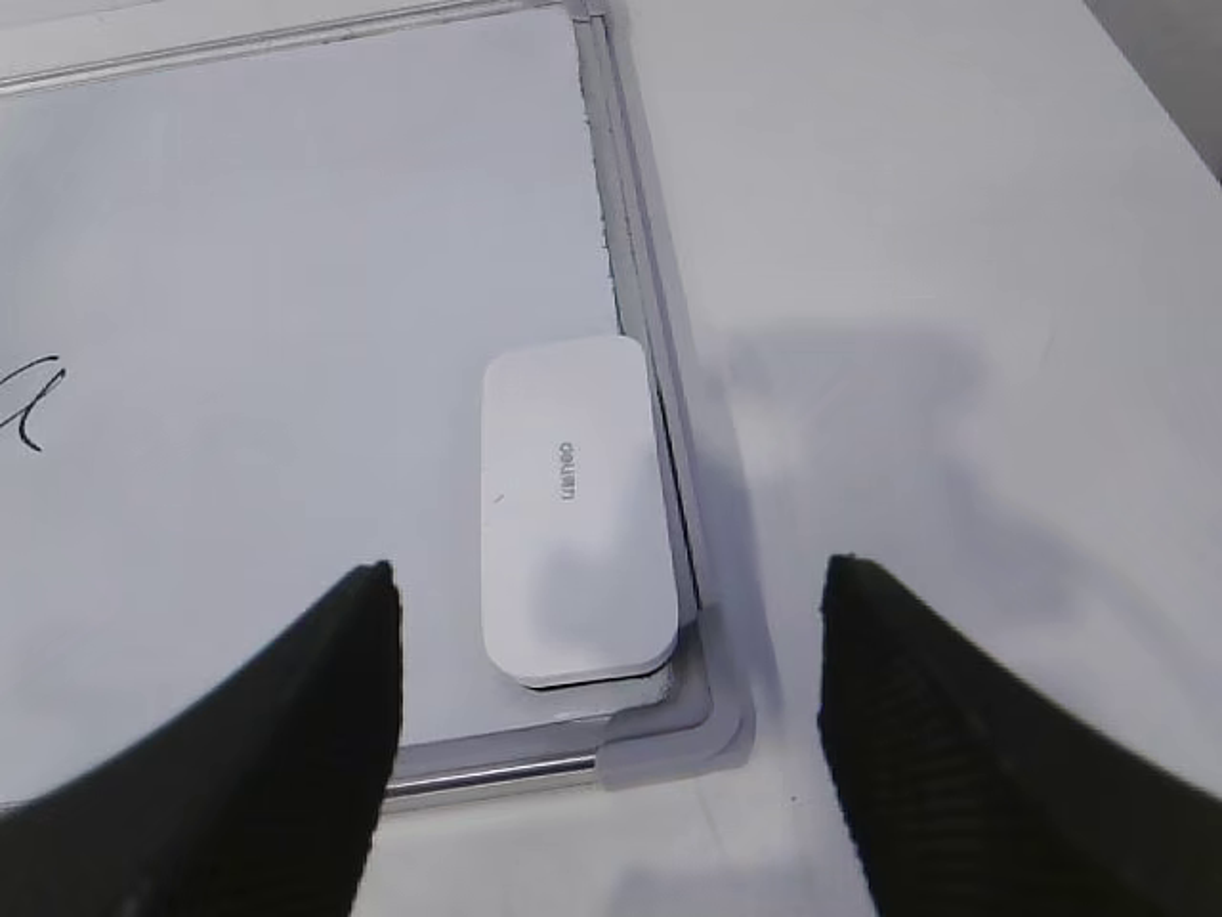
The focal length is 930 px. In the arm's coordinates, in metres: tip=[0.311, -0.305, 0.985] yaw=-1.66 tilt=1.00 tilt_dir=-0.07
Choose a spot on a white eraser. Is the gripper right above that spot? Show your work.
White eraser: at (573, 507)
Where the gripper would land: (619, 842)
Offset right in the picture ≈ -0.011 m
Offset up in the picture ≈ 0.092 m
Picture right, in the arm's axes = (cos(yaw), sin(yaw)) = (cos(-1.66), sin(-1.66)) = (-0.089, -0.996)
Picture up, in the arm's axes = (-sin(yaw), cos(yaw)) = (0.996, -0.089)
Move = offset right × picture right + offset up × picture up = -0.011 × (-0.089, -0.996) + 0.092 × (0.996, -0.089) = (0.093, 0.003) m
New position = tip + move = (0.311, -0.305) + (0.093, 0.003) = (0.404, -0.302) m
Length of the move = √(0.093² + 0.003²) = 0.093 m
Lined up (within 0.02 m)? 0.093 ≥ 0.02, so no
